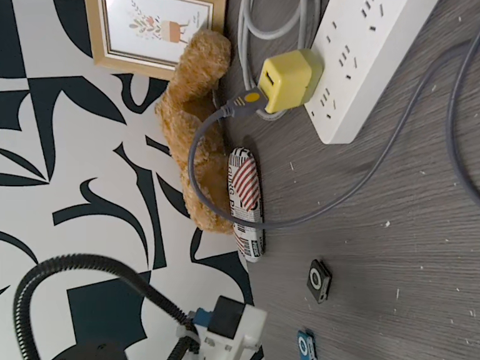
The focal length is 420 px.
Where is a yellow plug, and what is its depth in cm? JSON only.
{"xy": [291, 70], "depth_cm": 33.3}
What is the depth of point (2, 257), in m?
0.642
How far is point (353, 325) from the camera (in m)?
0.444
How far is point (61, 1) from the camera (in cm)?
70.2
